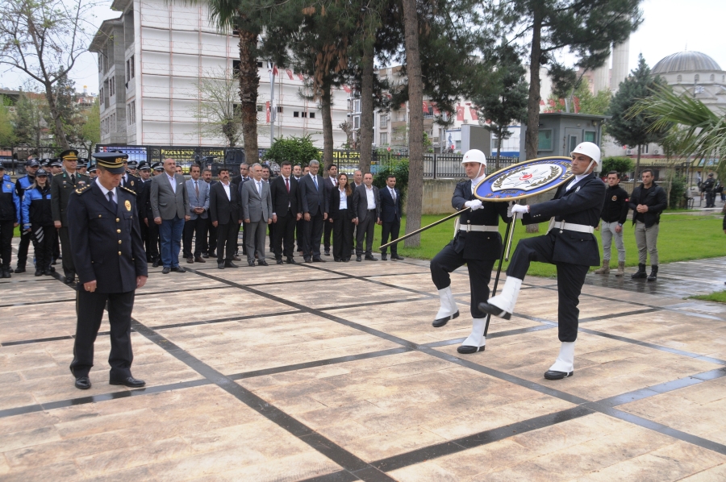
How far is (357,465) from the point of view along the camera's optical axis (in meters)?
3.95

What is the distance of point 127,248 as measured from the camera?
5484 millimetres

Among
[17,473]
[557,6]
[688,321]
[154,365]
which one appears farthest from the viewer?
[557,6]

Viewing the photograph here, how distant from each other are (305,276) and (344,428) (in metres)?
7.44

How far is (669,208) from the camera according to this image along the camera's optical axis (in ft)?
107

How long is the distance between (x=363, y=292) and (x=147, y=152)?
18913 mm

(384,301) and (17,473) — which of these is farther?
(384,301)

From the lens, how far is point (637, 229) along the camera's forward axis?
38.8ft

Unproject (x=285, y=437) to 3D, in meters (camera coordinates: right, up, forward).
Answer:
(-0.53, -1.33, 4.38)

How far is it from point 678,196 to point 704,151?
86.6 ft

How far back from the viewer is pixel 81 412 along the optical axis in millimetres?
4867

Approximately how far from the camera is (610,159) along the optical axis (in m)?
34.4

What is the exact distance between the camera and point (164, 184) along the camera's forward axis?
12.3 metres

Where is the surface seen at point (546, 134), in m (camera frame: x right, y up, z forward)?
(7.69, 4.48, 27.12)

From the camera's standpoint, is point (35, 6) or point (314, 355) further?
point (35, 6)

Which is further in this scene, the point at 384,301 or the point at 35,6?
the point at 35,6

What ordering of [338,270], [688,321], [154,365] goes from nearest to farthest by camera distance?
[154,365]
[688,321]
[338,270]

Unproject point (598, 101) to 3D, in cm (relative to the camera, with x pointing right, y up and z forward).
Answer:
(2295, 1366, 6319)

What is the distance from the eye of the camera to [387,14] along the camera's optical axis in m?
18.0

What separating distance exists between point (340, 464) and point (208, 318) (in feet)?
14.9

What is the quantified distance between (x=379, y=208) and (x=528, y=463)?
10568 millimetres

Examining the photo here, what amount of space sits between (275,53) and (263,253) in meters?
6.83

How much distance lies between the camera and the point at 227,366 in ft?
19.9
